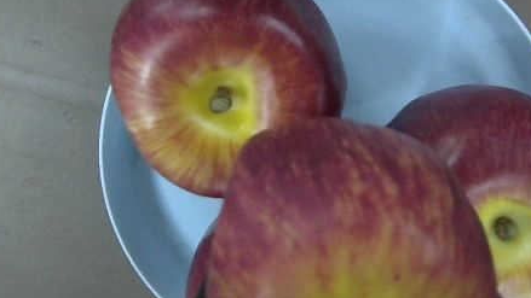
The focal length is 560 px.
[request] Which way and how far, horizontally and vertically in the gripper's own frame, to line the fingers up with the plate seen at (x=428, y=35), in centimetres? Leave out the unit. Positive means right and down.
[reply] 4.0, -6.7
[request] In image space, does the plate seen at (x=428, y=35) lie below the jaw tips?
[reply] no
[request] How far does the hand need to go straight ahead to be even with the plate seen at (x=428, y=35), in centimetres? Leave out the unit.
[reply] 7.2
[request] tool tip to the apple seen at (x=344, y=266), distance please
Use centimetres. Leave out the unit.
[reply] 6.4
